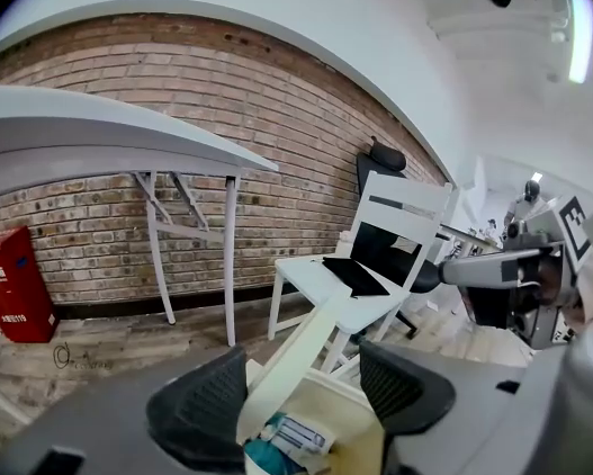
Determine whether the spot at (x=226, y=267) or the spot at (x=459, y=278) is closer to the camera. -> The spot at (x=459, y=278).
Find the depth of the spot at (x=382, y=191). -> 68.4 cm.
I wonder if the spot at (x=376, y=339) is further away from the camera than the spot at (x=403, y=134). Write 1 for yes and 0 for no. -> 0
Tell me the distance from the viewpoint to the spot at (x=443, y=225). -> 165.3 cm.
